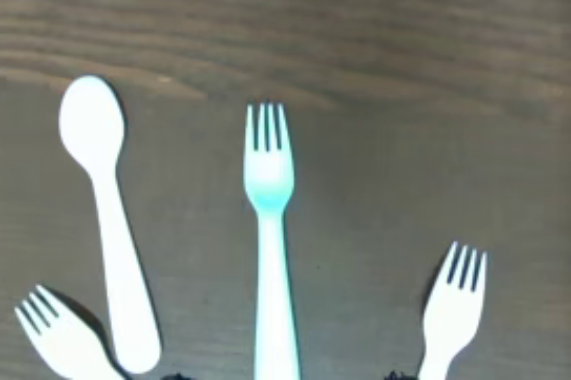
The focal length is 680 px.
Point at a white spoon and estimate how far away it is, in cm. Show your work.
Pixel: (91, 108)
Endpoints: (82, 79), (141, 373)
Size in the image = √((141 - 82)² + (373 - 79)²) = 300 px
Real size ≈ 15.9 cm
Distance = focal length × real size / size in the image = 680 × 15.9 / 300 = 36.0 cm
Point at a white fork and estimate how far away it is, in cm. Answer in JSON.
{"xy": [68, 345], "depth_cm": 33.9}
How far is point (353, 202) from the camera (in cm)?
35.5
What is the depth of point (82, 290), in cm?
35.1
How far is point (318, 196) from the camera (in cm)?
35.6
